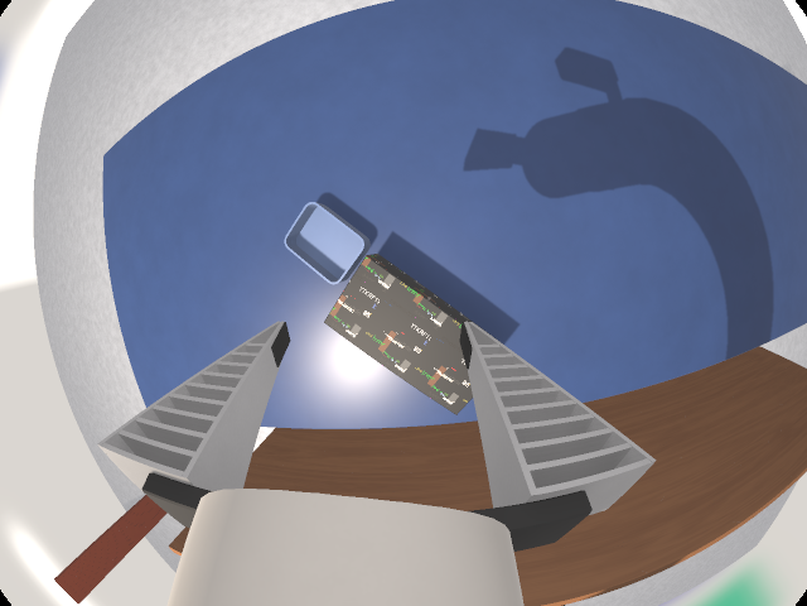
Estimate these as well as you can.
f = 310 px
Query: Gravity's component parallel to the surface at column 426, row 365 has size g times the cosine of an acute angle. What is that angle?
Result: 90 degrees.
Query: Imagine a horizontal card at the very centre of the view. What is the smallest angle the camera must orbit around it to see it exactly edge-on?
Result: 76 degrees.
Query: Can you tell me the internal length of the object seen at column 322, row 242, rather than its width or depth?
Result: 3 inches.
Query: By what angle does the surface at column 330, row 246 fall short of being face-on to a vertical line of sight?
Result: 0 degrees.
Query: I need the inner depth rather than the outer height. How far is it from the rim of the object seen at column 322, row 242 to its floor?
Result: 1 inch.
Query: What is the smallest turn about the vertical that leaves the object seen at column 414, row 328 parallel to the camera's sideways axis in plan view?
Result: 35 degrees.
